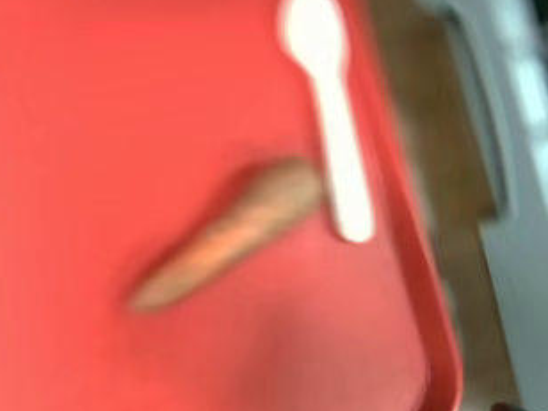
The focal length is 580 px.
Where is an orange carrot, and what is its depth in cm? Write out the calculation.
Pixel: (280, 200)
Edge pixels: (131, 302), (316, 170)
Apparent size = √((316 - 131)² + (302 - 170)²) = 227 px
Real size ≈ 12.5 cm
Depth = focal length · real size / apparent size = 580 · 12.5 / 227 = 31.9 cm
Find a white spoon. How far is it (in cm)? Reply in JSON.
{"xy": [310, 22], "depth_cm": 35.0}
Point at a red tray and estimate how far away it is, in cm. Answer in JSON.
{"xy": [61, 79], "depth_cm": 31.1}
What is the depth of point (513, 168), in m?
0.36
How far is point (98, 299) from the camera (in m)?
0.31
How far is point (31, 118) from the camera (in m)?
0.30
